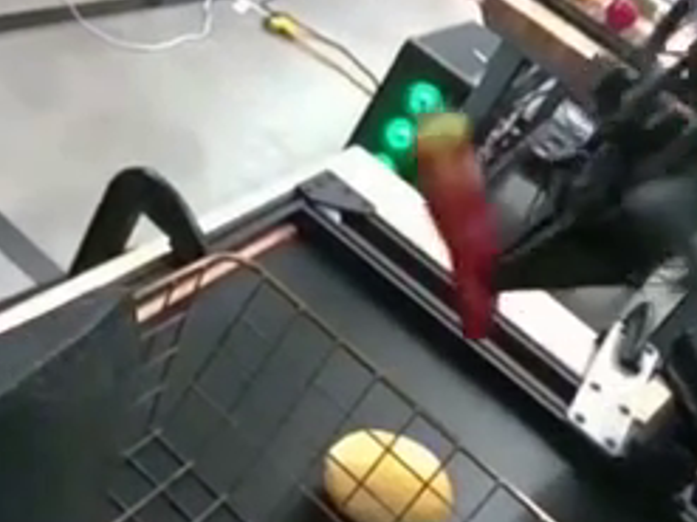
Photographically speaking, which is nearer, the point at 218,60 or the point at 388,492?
the point at 388,492

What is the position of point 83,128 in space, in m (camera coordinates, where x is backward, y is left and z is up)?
(-2.221, 0.636, 0.323)

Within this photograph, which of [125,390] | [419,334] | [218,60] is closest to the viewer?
[125,390]

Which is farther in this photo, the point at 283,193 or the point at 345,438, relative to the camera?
the point at 283,193

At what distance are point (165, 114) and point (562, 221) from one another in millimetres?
2048

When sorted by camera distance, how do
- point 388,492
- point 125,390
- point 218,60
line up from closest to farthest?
1. point 125,390
2. point 388,492
3. point 218,60

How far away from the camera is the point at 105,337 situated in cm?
9.8

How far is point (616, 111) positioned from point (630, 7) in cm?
161.4

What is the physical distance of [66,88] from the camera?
2.300 meters

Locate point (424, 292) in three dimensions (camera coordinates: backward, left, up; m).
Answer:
(-0.781, -0.066, -0.025)

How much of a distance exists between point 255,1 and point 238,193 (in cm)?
112.7

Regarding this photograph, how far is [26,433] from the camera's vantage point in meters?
0.084

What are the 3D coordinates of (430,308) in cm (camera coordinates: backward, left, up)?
(-77.0, -7.0, -3.9)

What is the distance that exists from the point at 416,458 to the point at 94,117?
6.190 feet

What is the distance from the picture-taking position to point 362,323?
73.8 centimetres

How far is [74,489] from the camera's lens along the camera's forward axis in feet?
0.309

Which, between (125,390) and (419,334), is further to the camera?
(419,334)

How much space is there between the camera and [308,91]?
2.877 meters

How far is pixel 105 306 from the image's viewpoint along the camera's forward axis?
0.100 meters

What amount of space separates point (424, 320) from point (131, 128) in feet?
5.546

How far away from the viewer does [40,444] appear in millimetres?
86

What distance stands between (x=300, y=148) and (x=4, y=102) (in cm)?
80.9

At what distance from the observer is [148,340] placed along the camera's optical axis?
0.617 m
